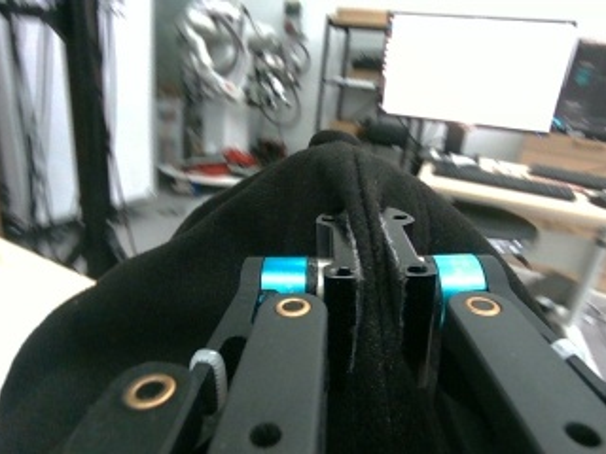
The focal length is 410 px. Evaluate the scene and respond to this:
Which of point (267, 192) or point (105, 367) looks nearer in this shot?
point (105, 367)

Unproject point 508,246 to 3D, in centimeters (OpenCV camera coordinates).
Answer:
(55.5, 5.4, 108.7)

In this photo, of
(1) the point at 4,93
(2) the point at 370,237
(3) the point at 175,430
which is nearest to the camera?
(3) the point at 175,430

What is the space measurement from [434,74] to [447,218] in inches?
59.31

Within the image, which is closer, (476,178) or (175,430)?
(175,430)

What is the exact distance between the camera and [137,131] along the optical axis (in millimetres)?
2208

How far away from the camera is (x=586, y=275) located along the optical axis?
1571 mm

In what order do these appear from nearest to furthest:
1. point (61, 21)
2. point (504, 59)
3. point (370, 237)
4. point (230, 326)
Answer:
point (230, 326) → point (370, 237) → point (61, 21) → point (504, 59)

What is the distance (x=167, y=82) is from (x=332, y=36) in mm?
1299

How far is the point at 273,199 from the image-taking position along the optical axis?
147 mm

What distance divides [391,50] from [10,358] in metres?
1.487

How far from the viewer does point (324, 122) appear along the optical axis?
11.014 ft

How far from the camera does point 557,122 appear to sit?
1.430 m

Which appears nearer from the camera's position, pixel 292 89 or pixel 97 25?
pixel 97 25

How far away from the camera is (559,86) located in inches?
52.26

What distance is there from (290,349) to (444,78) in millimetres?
1595

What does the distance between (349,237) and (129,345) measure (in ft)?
0.233

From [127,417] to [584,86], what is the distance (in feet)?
5.723

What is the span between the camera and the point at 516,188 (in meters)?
1.269

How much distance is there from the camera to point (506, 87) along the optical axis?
1392 mm

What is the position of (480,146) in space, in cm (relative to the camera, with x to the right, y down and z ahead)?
(102.0, -46.4, 232.7)

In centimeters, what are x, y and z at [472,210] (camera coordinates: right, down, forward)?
(52.9, -5.0, 126.3)

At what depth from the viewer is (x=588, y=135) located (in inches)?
55.34
